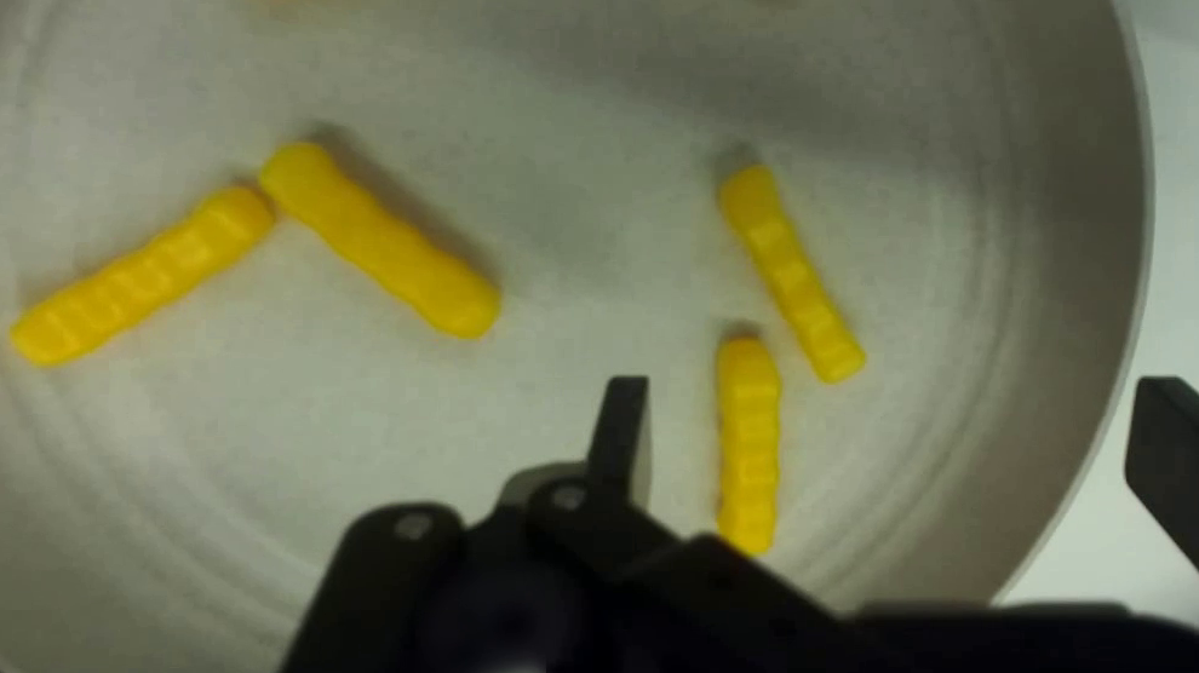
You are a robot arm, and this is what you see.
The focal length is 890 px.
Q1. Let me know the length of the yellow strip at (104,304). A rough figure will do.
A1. Roughly 5 centimeters

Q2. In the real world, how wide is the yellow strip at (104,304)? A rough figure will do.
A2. Roughly 1 centimeter

